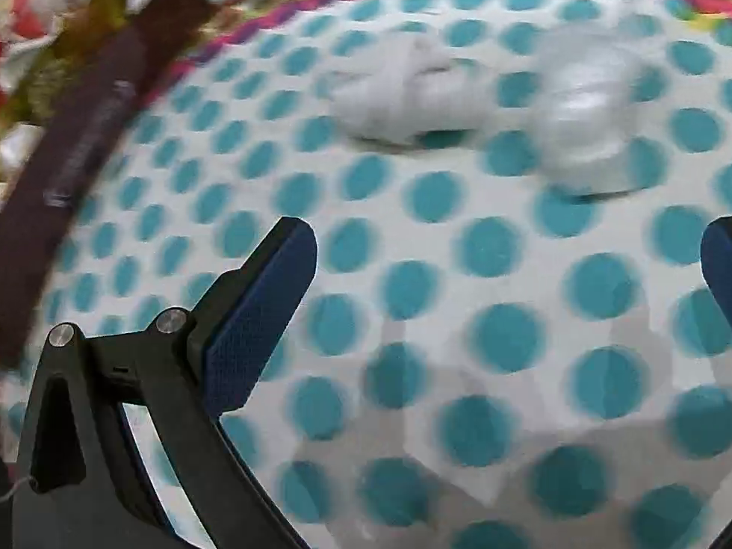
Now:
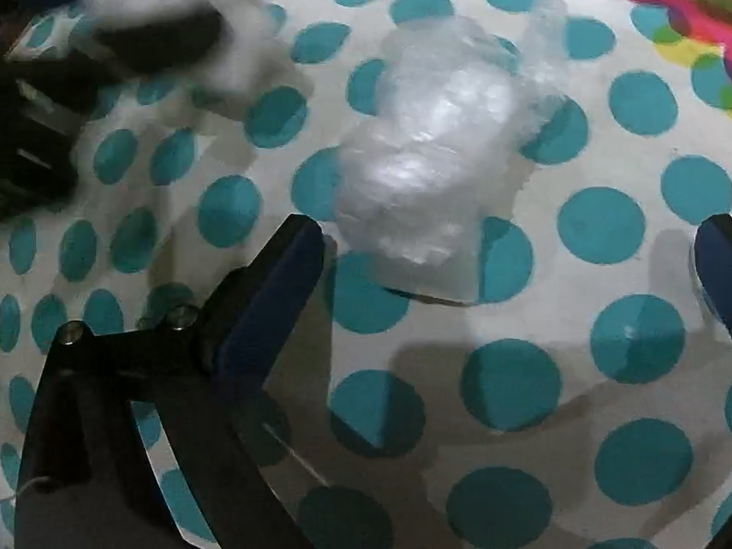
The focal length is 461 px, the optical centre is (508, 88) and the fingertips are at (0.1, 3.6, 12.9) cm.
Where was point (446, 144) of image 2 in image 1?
[601, 86]
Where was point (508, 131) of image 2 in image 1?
[625, 79]
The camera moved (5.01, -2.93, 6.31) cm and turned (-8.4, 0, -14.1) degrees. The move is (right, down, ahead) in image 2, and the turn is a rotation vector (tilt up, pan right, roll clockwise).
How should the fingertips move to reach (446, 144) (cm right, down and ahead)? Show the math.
Match in image 1: (601, 86)
Lens distortion: small
With the camera's turn undone = (601, 86) rotated by (8.4, 0, 14.1) degrees = (608, 42)
Shift in x = 608 − 446 = 162 px
Pixels from centre = 608 − 508 = 100 px
Depth = (focal length × move right − pixels from centre × move ahead) / shift = (461 × 5.01 − 100 × 6.31) / 162 = (2309.61 − 631) / 162 = 1678.61 / 162 = 10.4 cm
Right of the camera = (x − centre x) × depth / focal length = (446 − 508) × 10.4 / 461 = -1.4 cm
Down from the camera = (y − centre y) × depth / focal length = (144 − 88) × 10.4 / 461 = 1.3 cm
Offset = (right, down, depth) − fingertips = (-1.4, 1.3, 10.4) − (0.1, 3.6, 12.9) = (-1.5, -2.3, -2.5) cm
Between the fingers? no
